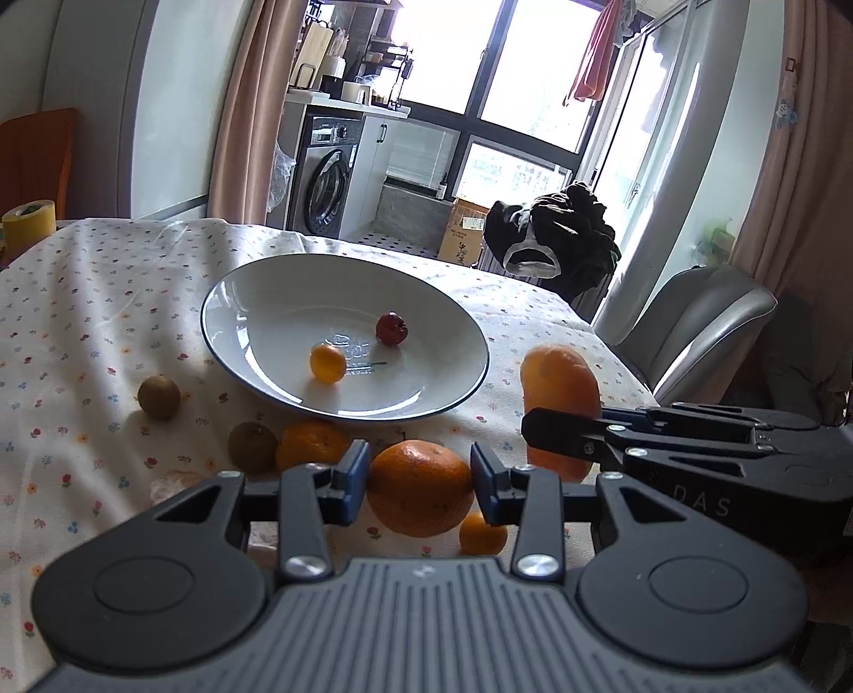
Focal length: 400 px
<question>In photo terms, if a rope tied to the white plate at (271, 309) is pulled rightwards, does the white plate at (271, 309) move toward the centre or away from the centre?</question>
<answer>toward the centre</answer>
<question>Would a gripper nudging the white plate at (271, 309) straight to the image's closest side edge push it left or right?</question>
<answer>left</answer>
